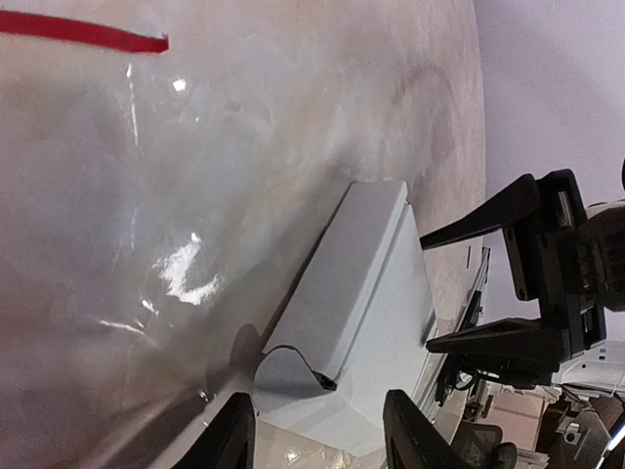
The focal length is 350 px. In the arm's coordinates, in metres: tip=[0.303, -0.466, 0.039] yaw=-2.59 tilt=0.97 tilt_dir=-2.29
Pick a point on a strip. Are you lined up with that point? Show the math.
Strip: pixel (60, 26)
Where the gripper would land if lowered vertically: (297, 397)
Error right in the picture: about -0.051 m
Error up in the picture: about 0.102 m
Picture right, in the arm's axes = (cos(yaw), sin(yaw)) = (cos(-2.59), sin(-2.59)) = (-0.852, -0.524)
Picture up, in the arm's axes = (-sin(yaw), cos(yaw)) = (0.524, -0.852)
Move = error right * picture right + error up * picture up = -0.051 * (-0.852, -0.524) + 0.102 * (0.524, -0.852) = (0.097, -0.060) m
New position = tip + move = (0.303, -0.466) + (0.097, -0.060) = (0.400, -0.526) m
Length of the move = sqrt(0.097^2 + (-0.060)^2) = 0.114 m
Lined up (within 0.02 m)? 0.114 >= 0.02, so no
